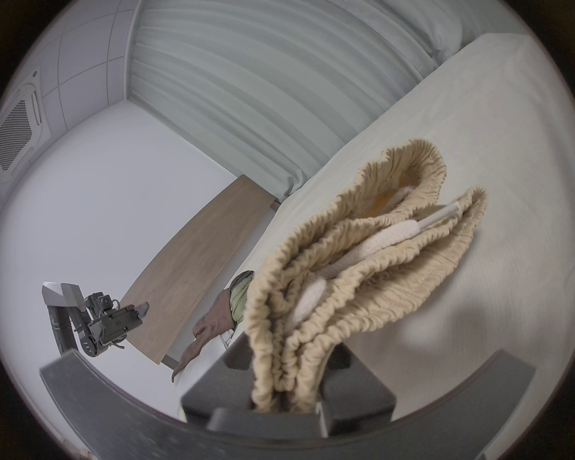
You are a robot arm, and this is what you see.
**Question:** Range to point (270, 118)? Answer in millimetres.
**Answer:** 932

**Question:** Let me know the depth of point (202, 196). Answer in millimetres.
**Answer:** 1149

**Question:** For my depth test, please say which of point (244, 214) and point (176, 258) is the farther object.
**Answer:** point (244, 214)

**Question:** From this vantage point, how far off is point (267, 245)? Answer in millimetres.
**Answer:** 734

